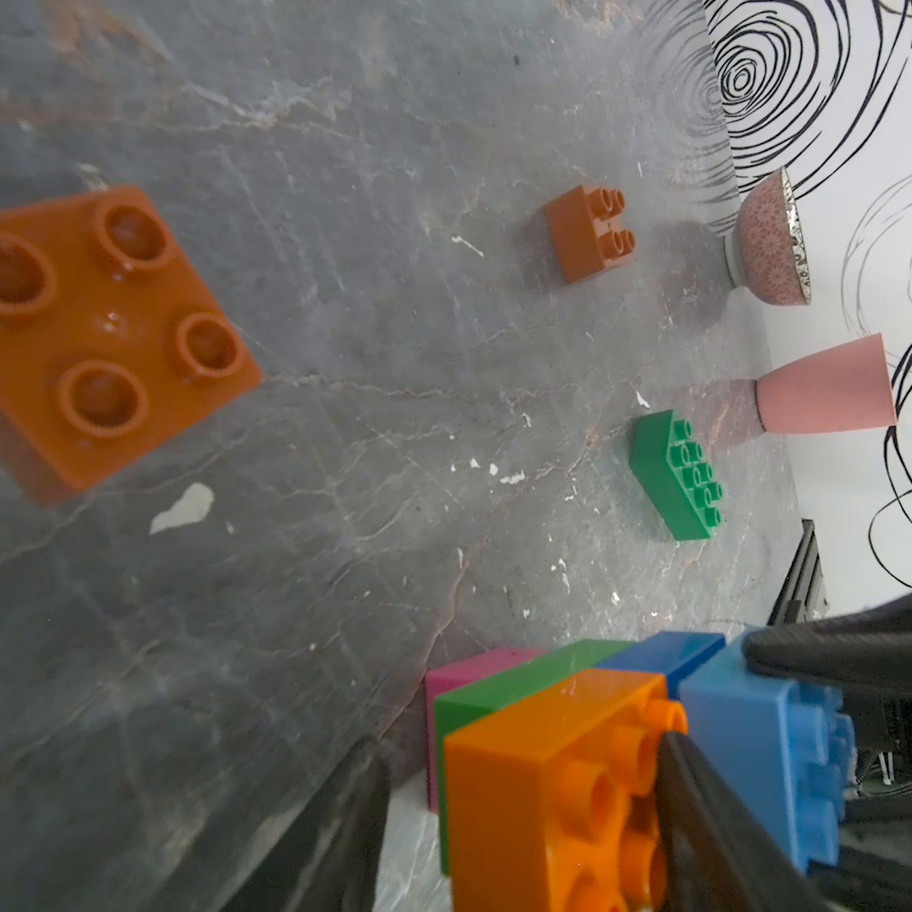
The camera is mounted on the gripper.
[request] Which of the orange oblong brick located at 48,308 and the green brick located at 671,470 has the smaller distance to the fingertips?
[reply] the orange oblong brick
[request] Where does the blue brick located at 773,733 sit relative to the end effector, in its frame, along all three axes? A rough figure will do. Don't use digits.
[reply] five centimetres right; zero centimetres up; zero centimetres back
